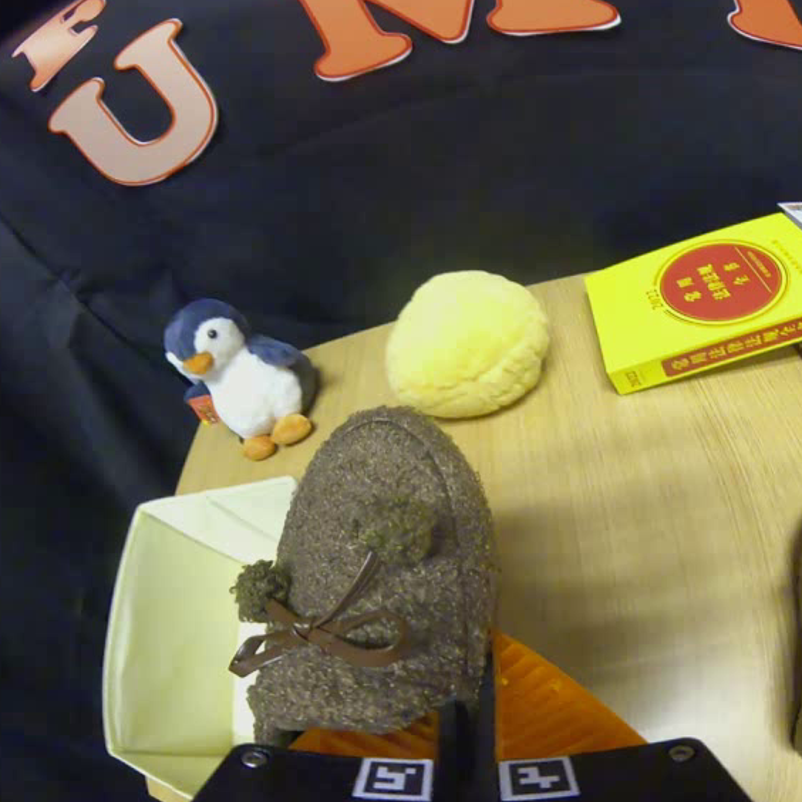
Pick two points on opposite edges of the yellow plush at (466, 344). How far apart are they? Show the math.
Real span: about 15.4 cm
Endpoints: (387, 344), (548, 344)
Span in the image = 548 - 387 = 161 px
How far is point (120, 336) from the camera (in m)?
0.741
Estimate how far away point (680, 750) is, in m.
0.063
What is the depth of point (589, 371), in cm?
47.8
